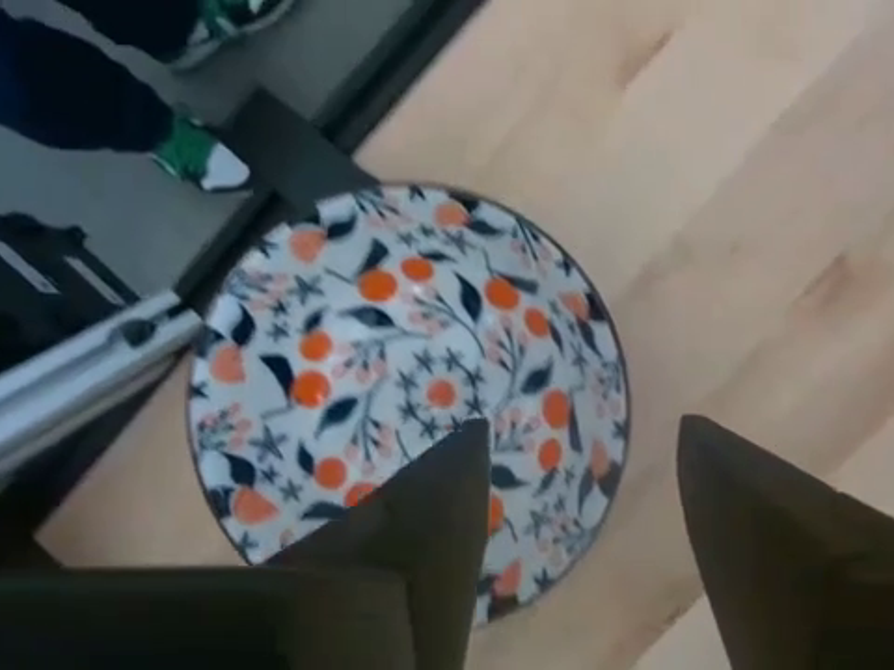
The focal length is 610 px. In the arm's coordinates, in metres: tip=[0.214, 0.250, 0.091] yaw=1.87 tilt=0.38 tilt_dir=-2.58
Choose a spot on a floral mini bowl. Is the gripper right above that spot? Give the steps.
Floral mini bowl: at (406, 317)
Where the gripper would land: (593, 414)
Error right in the picture ≈ -0.060 m
Error up in the picture ≈ 0.027 m
Picture right, in the arm's axes = (cos(yaw), sin(yaw)) = (cos(1.87), sin(1.87)) = (-0.295, 0.956)
Picture up, in the arm's axes = (-sin(yaw), cos(yaw)) = (-0.956, -0.295)
Move = error right * picture right + error up * picture up = -0.060 * (-0.295, 0.956) + 0.027 * (-0.956, -0.295) = (-0.008, -0.065) m
Target = tip + move = (0.214, 0.250) + (-0.008, -0.065) = (0.206, 0.185) m
Distance to move = sqrt((-0.008)^2 + (-0.065)^2) = 0.065 m
Lined up (within 0.02 m)? 0.065 >= 0.02, so no
